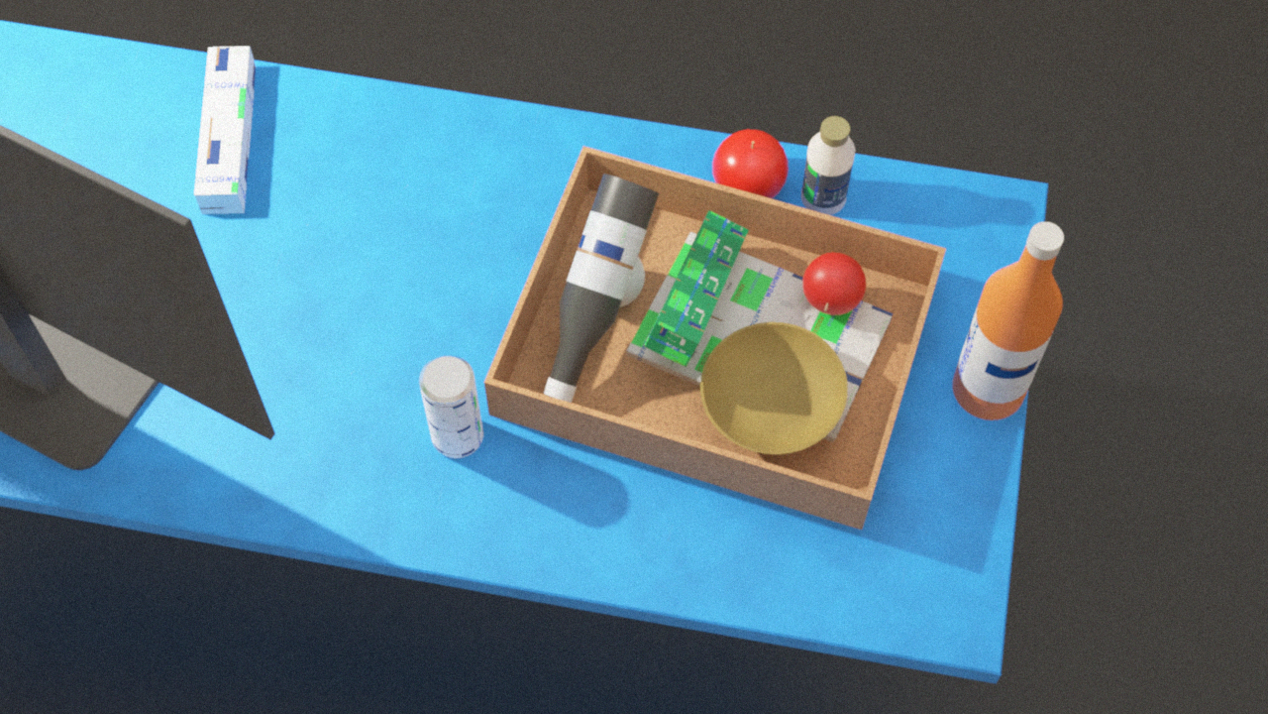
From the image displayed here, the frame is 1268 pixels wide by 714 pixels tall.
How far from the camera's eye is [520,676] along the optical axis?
2.435 metres

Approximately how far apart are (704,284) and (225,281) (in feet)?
1.711

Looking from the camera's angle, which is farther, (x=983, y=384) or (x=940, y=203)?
(x=940, y=203)

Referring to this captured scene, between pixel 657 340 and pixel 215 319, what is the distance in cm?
48.3

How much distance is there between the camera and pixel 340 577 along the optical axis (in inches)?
98.39

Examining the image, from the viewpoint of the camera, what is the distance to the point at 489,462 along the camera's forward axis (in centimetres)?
187.9

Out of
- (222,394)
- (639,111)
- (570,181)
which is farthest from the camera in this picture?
(639,111)

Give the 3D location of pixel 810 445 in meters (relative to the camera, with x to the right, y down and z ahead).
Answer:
(0.177, 0.089, 1.837)

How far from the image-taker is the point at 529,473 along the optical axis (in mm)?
1873

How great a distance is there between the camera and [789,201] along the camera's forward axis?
2027mm

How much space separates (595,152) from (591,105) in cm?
91.5

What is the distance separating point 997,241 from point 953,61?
97.0 cm

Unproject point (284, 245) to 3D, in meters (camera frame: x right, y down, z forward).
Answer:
(-0.380, -0.121, 1.999)

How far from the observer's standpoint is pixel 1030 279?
169.4cm

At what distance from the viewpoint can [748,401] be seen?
1.892m

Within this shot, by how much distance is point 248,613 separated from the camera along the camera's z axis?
2.475m

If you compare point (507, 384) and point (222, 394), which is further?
point (507, 384)
